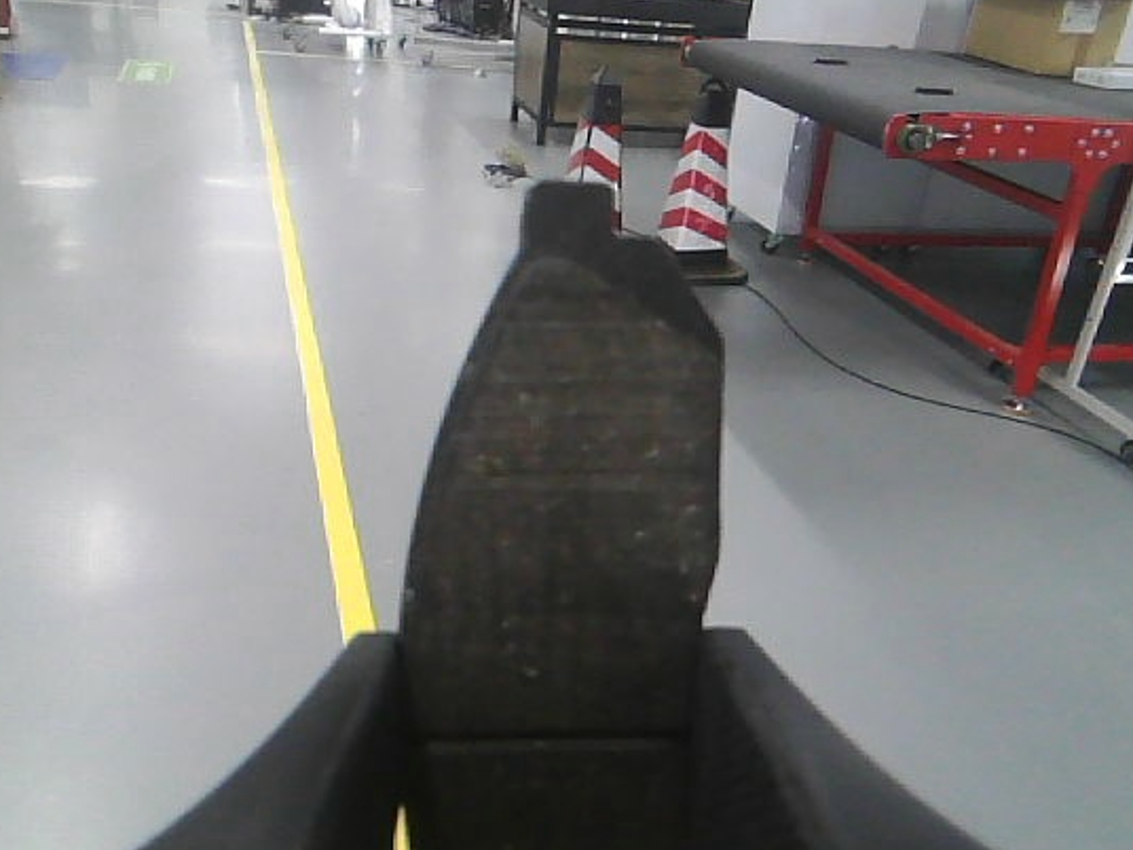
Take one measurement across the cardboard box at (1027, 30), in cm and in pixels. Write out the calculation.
Real span: about 50.8 cm
Edge pixels: (971, 24), (1119, 40)
Apparent span = sqrt((1119 - 971)^2 + (40 - 24)^2) = 149 px
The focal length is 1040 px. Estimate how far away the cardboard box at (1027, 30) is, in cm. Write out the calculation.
Distance from the camera = focal length * real span / apparent span = 1040 * 50.8 / 149 = 354.6 cm
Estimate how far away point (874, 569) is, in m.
2.094
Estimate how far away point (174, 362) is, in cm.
262.4
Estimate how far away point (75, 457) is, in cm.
215.7
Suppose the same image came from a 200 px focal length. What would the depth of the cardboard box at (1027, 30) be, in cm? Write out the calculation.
Distance from the camera = focal length * real span / apparent span = 200 * 50.8 / 149 = 68.2 cm
